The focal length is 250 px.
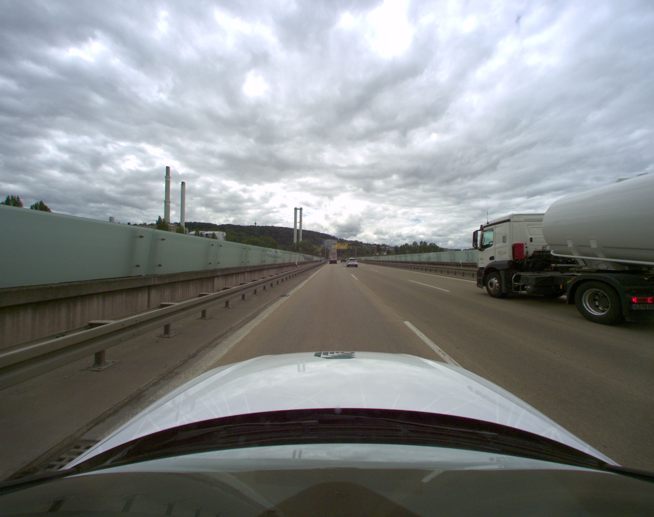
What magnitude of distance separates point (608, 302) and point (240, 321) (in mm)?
8453

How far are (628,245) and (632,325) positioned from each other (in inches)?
67.0

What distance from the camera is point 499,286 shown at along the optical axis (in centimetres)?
898

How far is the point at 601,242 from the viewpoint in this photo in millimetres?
5846

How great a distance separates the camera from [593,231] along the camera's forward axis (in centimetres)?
592

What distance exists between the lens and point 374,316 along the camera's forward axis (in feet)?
21.4

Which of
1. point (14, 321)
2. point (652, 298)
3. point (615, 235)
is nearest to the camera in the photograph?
point (14, 321)

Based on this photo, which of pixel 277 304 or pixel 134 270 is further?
pixel 277 304

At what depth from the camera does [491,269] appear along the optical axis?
9.84m

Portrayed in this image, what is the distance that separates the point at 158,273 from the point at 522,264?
11396 mm

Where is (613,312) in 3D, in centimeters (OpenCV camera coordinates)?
(627, 115, 534)

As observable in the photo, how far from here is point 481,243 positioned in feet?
31.9

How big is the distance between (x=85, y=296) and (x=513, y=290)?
1109cm

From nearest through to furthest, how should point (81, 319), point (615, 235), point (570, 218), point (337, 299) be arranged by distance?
point (81, 319)
point (615, 235)
point (570, 218)
point (337, 299)

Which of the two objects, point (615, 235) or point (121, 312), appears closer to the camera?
point (121, 312)

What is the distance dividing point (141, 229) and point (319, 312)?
460cm

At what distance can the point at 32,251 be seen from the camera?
3.40 metres

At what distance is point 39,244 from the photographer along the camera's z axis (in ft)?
11.4

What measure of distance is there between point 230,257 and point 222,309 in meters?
3.11

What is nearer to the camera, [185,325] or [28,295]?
[28,295]

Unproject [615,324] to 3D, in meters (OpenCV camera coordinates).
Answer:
(6.19, 1.41, 5.24)

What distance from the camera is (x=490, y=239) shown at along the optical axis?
9.69 m

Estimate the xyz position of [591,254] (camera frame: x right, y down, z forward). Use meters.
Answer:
(6.75, -0.10, 6.22)
